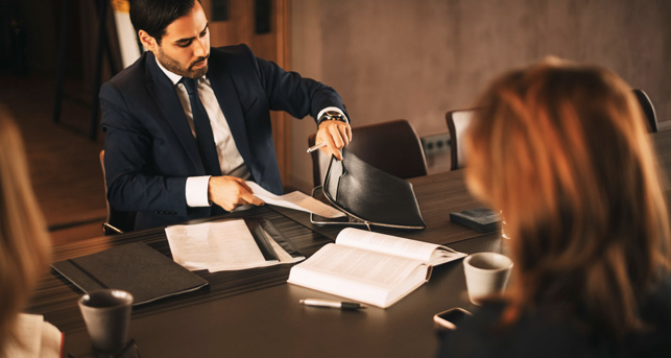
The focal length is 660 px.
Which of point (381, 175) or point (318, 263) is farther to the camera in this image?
point (381, 175)

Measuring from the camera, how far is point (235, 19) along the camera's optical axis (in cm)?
405

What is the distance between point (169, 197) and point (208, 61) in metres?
0.63

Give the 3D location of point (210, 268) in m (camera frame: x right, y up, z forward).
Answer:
(-0.30, -0.22, 1.61)

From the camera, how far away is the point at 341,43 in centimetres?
418

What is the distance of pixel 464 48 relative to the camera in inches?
184

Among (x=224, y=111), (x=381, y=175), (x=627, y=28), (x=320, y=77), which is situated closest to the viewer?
(x=381, y=175)

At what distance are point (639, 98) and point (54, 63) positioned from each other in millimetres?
3447

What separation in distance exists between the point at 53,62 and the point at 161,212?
8.56 feet

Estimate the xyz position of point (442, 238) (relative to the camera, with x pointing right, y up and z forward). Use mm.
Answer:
(289, -160, 1788)

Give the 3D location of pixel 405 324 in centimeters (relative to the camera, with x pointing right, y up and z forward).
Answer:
(14, -29, 133)

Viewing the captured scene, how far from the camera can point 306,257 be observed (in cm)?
167

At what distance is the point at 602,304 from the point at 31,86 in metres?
4.13

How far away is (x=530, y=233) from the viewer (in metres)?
0.78

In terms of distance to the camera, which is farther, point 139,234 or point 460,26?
point 460,26

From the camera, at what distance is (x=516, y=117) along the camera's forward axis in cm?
79

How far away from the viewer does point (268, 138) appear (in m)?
2.53

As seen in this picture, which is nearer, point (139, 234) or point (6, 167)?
point (6, 167)

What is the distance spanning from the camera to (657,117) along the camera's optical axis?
573cm

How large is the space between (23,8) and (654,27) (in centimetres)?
482

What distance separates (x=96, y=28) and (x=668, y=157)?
3318 mm

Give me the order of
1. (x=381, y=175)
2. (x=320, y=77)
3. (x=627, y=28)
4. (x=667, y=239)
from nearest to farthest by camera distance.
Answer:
(x=667, y=239) → (x=381, y=175) → (x=320, y=77) → (x=627, y=28)

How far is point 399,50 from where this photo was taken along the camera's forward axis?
4418 mm
